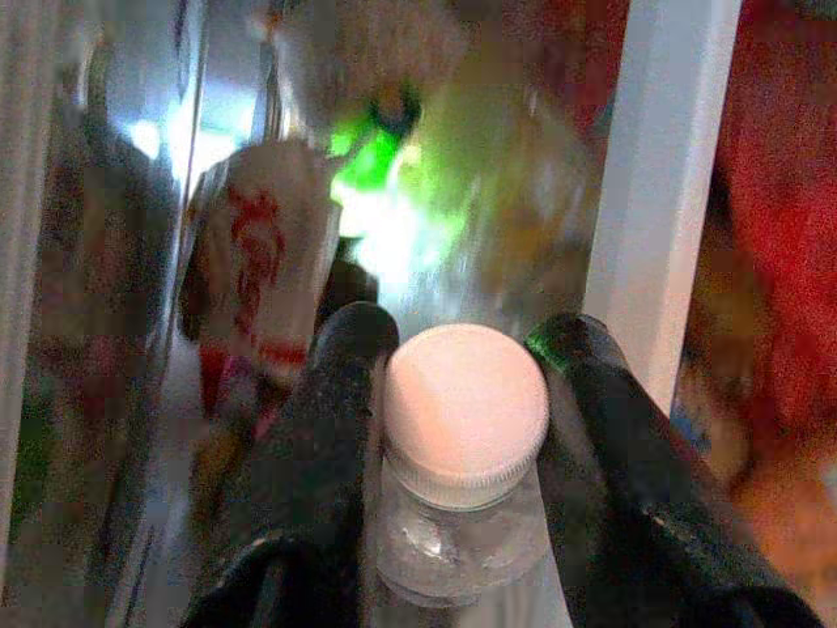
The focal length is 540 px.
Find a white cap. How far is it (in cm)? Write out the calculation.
Pixel: (466, 406)
Endpoints: (466, 325), (466, 509)
Size in pixels = 509 - 325 = 184 px
Physical size ≈ 2.9 cm
Distance = focal length * physical size / size in pixels = 540 * 2.9 / 184 = 8.5 cm
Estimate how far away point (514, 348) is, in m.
0.088
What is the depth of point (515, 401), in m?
0.083
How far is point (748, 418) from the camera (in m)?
0.266
